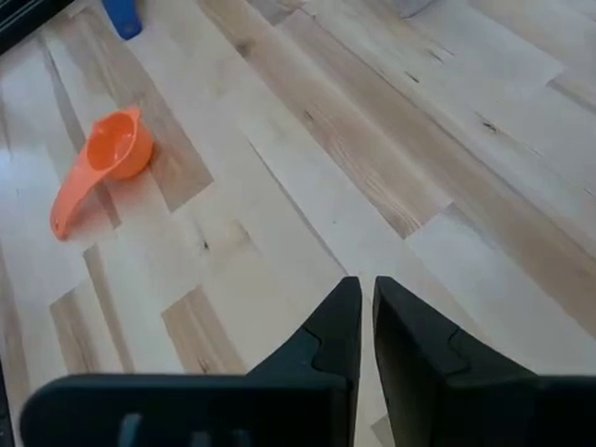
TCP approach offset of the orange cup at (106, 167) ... 0.252 m
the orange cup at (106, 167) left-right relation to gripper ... Left
